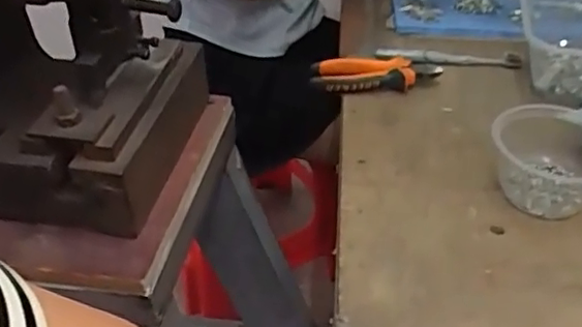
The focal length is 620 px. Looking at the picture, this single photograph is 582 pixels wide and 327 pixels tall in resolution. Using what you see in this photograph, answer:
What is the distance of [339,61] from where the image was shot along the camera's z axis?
713 millimetres

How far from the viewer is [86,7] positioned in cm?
54.4

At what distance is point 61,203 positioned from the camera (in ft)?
1.88

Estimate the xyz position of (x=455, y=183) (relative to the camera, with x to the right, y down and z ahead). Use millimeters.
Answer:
(156, 19, 572)

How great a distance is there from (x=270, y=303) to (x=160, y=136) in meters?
0.38

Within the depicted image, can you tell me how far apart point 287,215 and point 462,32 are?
2.667 feet

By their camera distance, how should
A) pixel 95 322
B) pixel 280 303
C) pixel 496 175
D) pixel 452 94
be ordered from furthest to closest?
pixel 280 303 → pixel 452 94 → pixel 496 175 → pixel 95 322

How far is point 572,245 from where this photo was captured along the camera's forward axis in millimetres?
504

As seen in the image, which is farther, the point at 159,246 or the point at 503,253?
the point at 159,246

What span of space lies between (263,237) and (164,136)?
27.5 centimetres

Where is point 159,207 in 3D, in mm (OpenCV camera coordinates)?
(-128, 43, 627)

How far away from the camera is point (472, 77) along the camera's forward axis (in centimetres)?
71.9

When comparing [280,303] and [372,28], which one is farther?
[280,303]

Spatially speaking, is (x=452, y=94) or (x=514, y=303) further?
(x=452, y=94)

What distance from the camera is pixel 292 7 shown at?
95.8 cm

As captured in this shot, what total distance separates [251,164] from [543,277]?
59.9 centimetres

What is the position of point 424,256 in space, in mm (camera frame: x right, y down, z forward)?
(111, 77, 507)

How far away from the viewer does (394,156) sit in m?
0.61

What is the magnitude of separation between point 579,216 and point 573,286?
8.1cm

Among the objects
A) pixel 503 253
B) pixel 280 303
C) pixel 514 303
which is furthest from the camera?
pixel 280 303

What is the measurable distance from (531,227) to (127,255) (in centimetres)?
35.9

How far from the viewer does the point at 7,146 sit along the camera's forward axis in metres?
0.55

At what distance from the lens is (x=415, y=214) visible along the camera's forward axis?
0.54m
